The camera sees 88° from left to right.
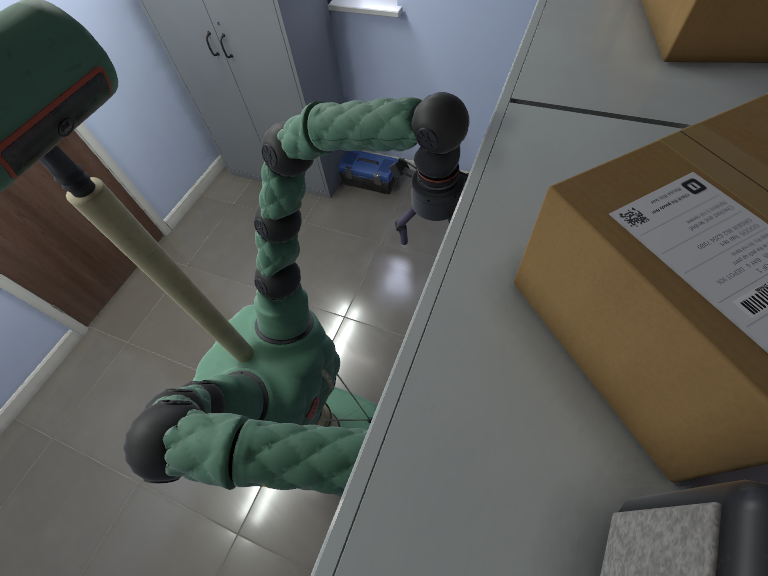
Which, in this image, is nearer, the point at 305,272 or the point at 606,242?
the point at 606,242

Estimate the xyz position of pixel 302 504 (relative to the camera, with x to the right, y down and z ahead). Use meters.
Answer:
(-0.389, 1.034, 1.889)

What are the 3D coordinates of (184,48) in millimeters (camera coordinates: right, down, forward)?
(-1151, -1381, 2281)

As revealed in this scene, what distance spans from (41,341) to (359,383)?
1.84m

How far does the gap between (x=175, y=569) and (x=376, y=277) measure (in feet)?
5.84

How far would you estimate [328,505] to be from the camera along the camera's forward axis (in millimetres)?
1878

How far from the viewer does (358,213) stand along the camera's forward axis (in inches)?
111.95

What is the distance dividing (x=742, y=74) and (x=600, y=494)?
602 mm

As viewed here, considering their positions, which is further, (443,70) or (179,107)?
(179,107)

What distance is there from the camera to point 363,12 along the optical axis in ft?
7.04

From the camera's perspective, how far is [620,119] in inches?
20.01

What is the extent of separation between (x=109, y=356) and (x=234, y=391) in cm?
196.4

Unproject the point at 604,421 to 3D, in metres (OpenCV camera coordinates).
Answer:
(0.178, 0.108, 0.319)

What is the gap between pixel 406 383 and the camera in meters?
0.35

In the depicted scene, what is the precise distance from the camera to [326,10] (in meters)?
2.23

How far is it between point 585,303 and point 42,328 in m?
2.87

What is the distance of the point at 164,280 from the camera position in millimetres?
738

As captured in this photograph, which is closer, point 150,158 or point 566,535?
point 566,535

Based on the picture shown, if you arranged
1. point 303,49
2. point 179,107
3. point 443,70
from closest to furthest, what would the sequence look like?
point 303,49 → point 443,70 → point 179,107

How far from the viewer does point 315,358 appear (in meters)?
1.11

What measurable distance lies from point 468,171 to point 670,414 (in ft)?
9.08

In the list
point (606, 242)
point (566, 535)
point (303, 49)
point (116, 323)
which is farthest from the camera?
point (116, 323)

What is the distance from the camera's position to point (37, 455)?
2111mm
